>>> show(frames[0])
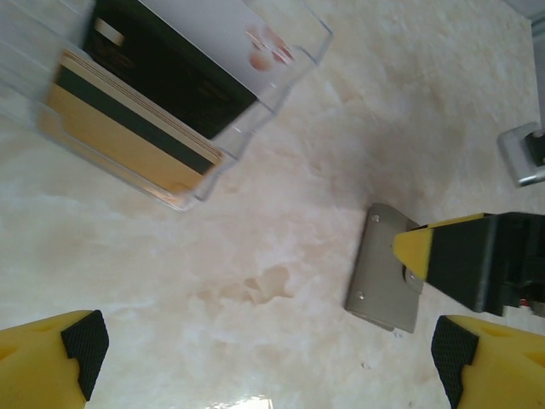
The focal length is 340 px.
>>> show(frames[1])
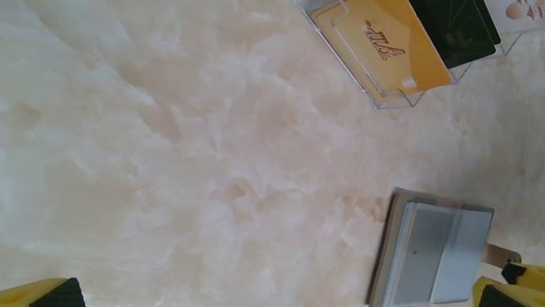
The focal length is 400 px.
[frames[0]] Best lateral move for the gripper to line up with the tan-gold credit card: left.
